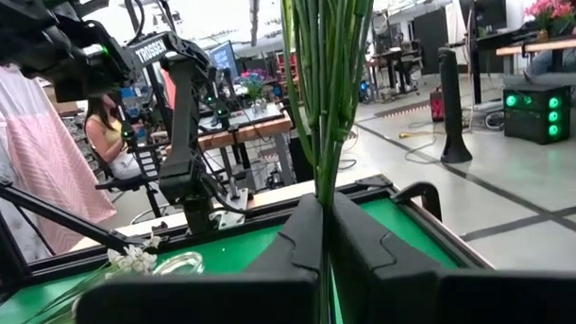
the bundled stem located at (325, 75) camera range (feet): 0.3
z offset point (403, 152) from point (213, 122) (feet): 3.9
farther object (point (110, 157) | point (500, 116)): point (500, 116)
